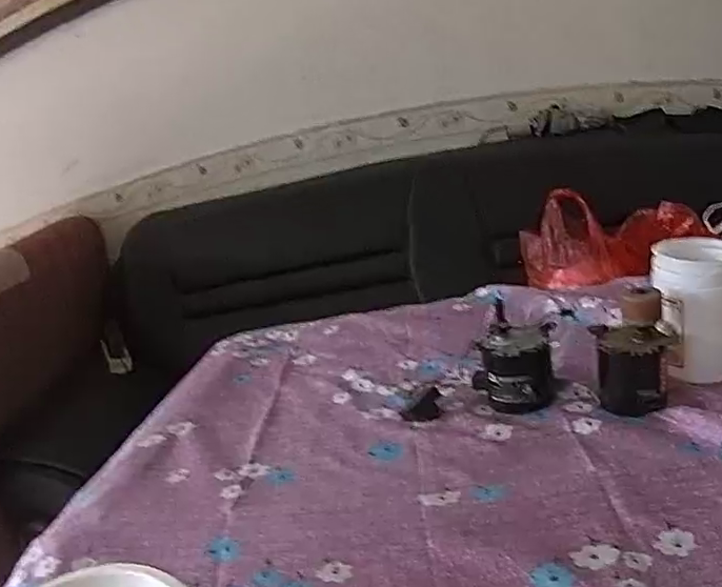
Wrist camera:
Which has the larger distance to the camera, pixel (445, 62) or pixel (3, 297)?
pixel (445, 62)

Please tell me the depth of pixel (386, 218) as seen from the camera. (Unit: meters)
1.63

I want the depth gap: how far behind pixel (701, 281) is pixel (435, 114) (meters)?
1.32

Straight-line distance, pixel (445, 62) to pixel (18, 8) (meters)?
1.39

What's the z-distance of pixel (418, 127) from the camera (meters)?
1.80

